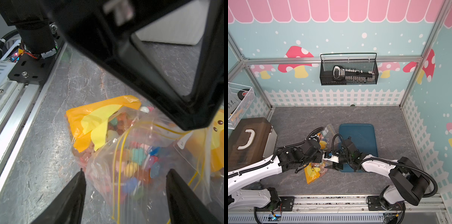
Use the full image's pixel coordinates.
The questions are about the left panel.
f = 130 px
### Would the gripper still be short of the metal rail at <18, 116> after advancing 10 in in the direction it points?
no

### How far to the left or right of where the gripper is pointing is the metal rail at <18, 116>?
left 7.4 in

